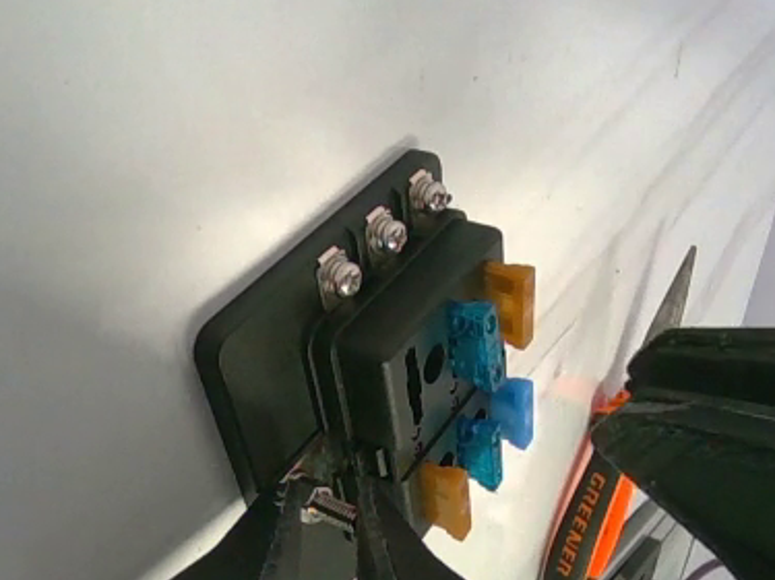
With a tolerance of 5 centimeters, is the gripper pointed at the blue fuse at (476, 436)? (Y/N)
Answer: Y
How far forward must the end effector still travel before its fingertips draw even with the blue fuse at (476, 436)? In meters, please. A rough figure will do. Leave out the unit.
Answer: 0.02
